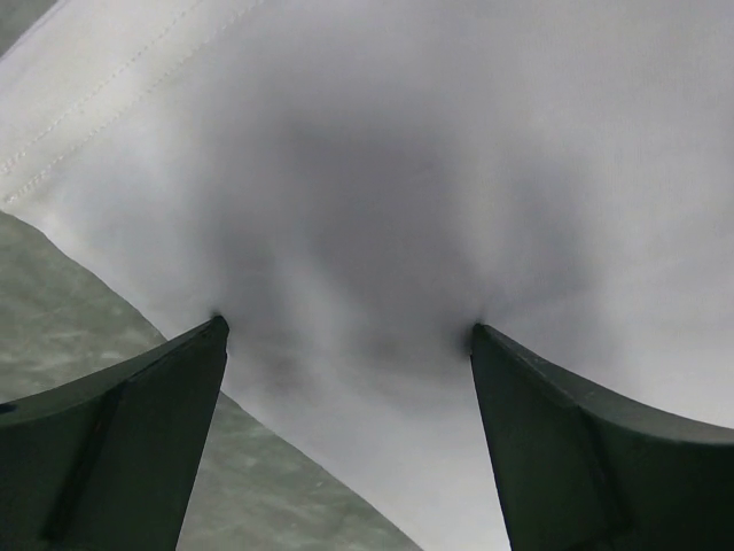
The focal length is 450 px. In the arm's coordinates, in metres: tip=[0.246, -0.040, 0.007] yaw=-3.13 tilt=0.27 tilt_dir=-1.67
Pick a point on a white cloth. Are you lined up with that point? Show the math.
White cloth: at (459, 172)
Where the gripper would land: (347, 327)
Gap right in the image ≈ 0.030 m
Gap up in the image ≈ 0.055 m
Image right, in the arm's axes = (cos(yaw), sin(yaw)) = (cos(-3.13), sin(-3.13)) = (-1.000, -0.012)
Image up, in the arm's axes = (-sin(yaw), cos(yaw)) = (0.012, -1.000)
Move = gap right × image right + gap up × image up = 0.030 × (-1.000, -0.012) + 0.055 × (0.012, -1.000) = (-0.029, -0.055) m
New position = tip + move = (0.246, -0.040) + (-0.029, -0.055) = (0.217, -0.095) m
Length of the move = √((-0.029)² + (-0.055)²) = 0.062 m
Lined up (within 0.02 m)? 0.062 ≥ 0.02, so no
